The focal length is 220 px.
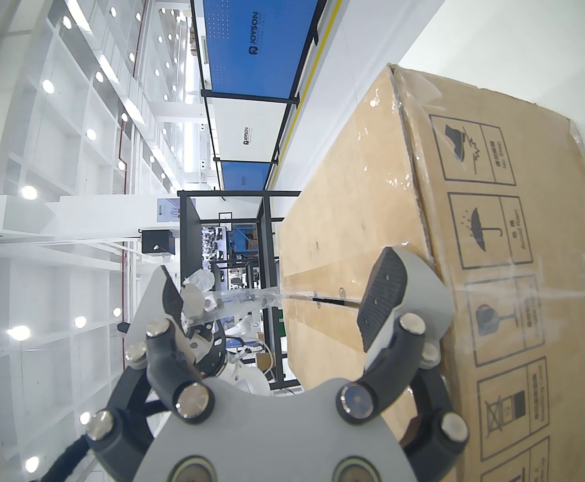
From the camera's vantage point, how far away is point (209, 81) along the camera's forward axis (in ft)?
7.570

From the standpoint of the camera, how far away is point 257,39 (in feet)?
6.342

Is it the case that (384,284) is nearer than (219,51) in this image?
Yes

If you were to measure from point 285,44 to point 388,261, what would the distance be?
2765mm

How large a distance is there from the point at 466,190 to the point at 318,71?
2625 mm

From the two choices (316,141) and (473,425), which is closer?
(473,425)

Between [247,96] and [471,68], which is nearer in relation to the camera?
[471,68]

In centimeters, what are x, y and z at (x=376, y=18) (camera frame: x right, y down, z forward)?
(56.7, -140.7, 119.2)

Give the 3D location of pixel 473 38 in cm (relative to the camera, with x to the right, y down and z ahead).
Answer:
(19.1, -21.3, 18.8)

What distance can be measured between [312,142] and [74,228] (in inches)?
119.57

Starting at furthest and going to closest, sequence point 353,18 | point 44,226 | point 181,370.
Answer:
point 44,226
point 353,18
point 181,370

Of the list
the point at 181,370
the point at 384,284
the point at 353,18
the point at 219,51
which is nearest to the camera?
the point at 181,370

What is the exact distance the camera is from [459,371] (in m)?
0.086

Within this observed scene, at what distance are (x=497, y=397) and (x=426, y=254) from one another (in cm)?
6.8

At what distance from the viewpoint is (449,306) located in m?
0.078

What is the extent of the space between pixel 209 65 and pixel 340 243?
9.310 ft

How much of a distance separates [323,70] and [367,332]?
254.3 centimetres

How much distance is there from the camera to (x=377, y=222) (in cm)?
12.2

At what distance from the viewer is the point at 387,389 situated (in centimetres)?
6.0

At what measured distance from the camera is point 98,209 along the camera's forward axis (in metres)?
2.719

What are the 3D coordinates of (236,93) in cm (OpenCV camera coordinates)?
(-55.4, -181.8, 249.7)

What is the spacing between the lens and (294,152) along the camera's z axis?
2.989m

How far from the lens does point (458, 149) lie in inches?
3.98
